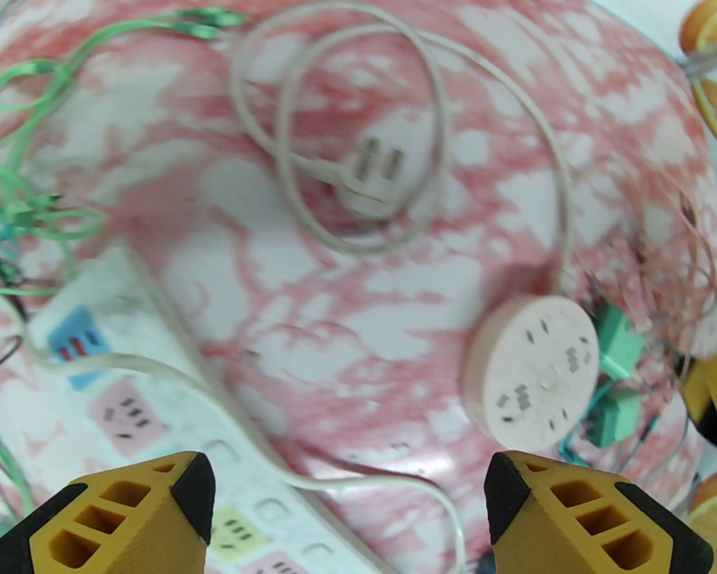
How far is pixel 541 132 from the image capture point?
233 mm

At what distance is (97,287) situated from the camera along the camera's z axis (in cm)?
15.1

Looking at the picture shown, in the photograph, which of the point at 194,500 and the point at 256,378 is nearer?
the point at 194,500

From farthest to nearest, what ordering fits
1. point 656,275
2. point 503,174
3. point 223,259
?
point 656,275
point 503,174
point 223,259

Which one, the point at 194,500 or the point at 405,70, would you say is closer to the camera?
the point at 194,500

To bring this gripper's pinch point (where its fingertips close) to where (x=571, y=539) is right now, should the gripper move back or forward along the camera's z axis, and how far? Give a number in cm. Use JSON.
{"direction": "back", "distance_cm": 4.4}

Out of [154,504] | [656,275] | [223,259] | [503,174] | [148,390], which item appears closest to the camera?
[154,504]

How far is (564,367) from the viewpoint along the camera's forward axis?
205mm

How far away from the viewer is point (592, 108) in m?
0.25

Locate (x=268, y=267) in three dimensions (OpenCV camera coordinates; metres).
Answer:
(-0.042, -0.011, 0.197)

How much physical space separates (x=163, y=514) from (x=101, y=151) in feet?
0.66

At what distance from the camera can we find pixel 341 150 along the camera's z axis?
0.20m

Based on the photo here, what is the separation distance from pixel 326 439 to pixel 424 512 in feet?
0.31

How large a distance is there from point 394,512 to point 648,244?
1.041 feet

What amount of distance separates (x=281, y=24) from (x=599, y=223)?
0.27m

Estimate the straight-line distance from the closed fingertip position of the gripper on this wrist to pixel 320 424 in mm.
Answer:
117

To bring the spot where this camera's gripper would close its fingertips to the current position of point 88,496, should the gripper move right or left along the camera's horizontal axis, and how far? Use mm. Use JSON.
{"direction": "left", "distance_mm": 51}

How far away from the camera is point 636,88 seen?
26.6 cm

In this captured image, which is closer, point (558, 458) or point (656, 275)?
point (558, 458)

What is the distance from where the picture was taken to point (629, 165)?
0.26 meters

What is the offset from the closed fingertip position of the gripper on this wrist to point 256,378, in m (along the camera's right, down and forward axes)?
(-0.044, 0.003, 0.105)

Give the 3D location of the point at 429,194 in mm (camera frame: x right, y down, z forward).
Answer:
(49, -55, 215)

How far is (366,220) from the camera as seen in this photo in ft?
0.68

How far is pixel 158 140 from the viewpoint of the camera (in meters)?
0.18

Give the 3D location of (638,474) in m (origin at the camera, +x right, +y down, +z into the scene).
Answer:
(0.325, 0.208, 0.277)

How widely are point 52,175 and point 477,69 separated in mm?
292

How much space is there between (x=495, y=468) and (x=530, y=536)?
0.087ft
